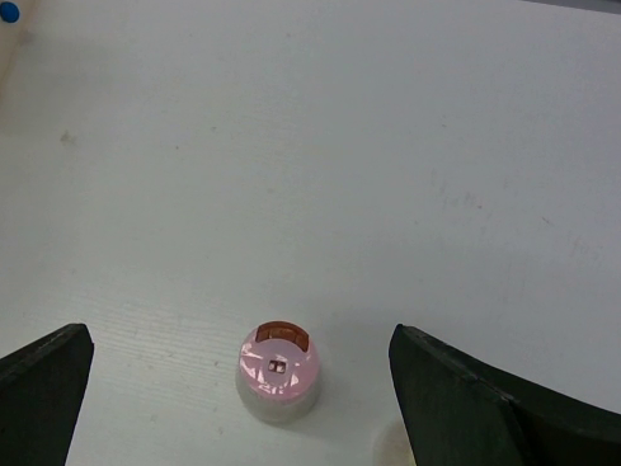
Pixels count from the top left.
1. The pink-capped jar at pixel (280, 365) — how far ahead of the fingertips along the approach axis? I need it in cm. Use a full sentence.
Along the gripper's pointing direction, the pink-capped jar at pixel (280, 365) lies ahead of the fingertips by 6.3 centimetres.
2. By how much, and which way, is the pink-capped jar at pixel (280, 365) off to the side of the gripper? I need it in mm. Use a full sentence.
Centering the tool tip on the pink-capped jar at pixel (280, 365) calls for a sideways translation of 24 millimetres to the right.
